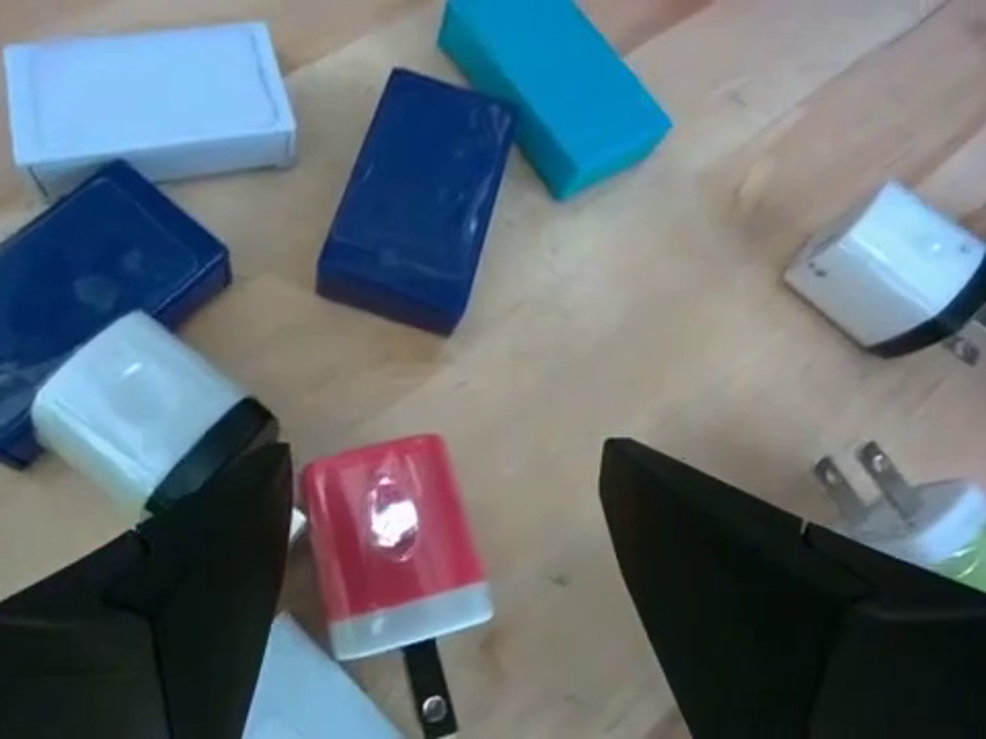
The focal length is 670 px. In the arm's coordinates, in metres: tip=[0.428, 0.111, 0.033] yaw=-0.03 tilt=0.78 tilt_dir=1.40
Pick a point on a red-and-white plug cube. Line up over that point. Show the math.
Red-and-white plug cube: pixel (393, 538)
Where the gripper would land: (450, 496)
Gap right in the picture ~ -0.010 m
Gap up in the picture ~ -0.007 m
Picture right, in the arm's axes = (cos(yaw), sin(yaw)) = (cos(-0.03), sin(-0.03)) = (1.000, -0.030)
Picture up, in the arm's axes = (-sin(yaw), cos(yaw)) = (0.030, 1.000)
Move = gap right * picture right + gap up * picture up = -0.010 * (1.000, -0.030) + (-0.007) * (0.030, 1.000) = (-0.010, -0.007) m
Goal = tip + move = (0.428, 0.111) + (-0.010, -0.007) = (0.418, 0.104) m
Length of the move = sqrt((-0.010)**2 + (-0.007)**2) = 0.012 m
Lined up already (within 0.02 m)? 0.012 < 0.02, so yes
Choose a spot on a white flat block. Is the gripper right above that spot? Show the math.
White flat block: pixel (148, 101)
Where the gripper would land: (450, 496)
Gap right in the picture ~ -0.067 m
Gap up in the picture ~ 0.091 m
Picture right, in the arm's axes = (cos(yaw), sin(yaw)) = (cos(-0.03), sin(-0.03)) = (1.000, -0.030)
Picture up, in the arm's axes = (-sin(yaw), cos(yaw)) = (0.030, 1.000)
Move = gap right * picture right + gap up * picture up = -0.067 * (1.000, -0.030) + 0.091 * (0.030, 1.000) = (-0.064, 0.093) m
Goal = tip + move = (0.428, 0.111) + (-0.064, 0.093) = (0.364, 0.204) m
Length of the move = sqrt((-0.064)**2 + 0.093**2) = 0.113 m
Lined up (within 0.02 m)? 0.113 >= 0.02, so no
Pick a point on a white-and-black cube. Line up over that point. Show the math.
White-and-black cube: pixel (140, 417)
Where the gripper would land: (450, 496)
Gap right in the picture ~ -0.054 m
Gap up in the picture ~ 0.011 m
Picture right, in the arm's axes = (cos(yaw), sin(yaw)) = (cos(-0.03), sin(-0.03)) = (1.000, -0.030)
Picture up, in the arm's axes = (-sin(yaw), cos(yaw)) = (0.030, 1.000)
Move = gap right * picture right + gap up * picture up = -0.054 * (1.000, -0.030) + 0.011 * (0.030, 1.000) = (-0.054, 0.013) m
Goal = tip + move = (0.428, 0.111) + (-0.054, 0.013) = (0.374, 0.124) m
Length of the move = sqrt((-0.054)**2 + 0.013**2) = 0.056 m
Lined up already (within 0.02 m)? 0.056 >= 0.02, so no
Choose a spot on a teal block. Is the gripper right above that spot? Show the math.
Teal block: pixel (553, 93)
Where the gripper would land: (450, 496)
Gap right in the picture ~ 0.032 m
Gap up in the picture ~ 0.108 m
Picture right, in the arm's axes = (cos(yaw), sin(yaw)) = (cos(-0.03), sin(-0.03)) = (1.000, -0.030)
Picture up, in the arm's axes = (-sin(yaw), cos(yaw)) = (0.030, 1.000)
Move = gap right * picture right + gap up * picture up = 0.032 * (1.000, -0.030) + 0.108 * (0.030, 1.000) = (0.035, 0.107) m
Goal = tip + move = (0.428, 0.111) + (0.035, 0.107) = (0.463, 0.218) m
Length of the move = sqrt(0.035**2 + 0.107**2) = 0.113 m
Lined up (within 0.02 m)? 0.113 >= 0.02, so no
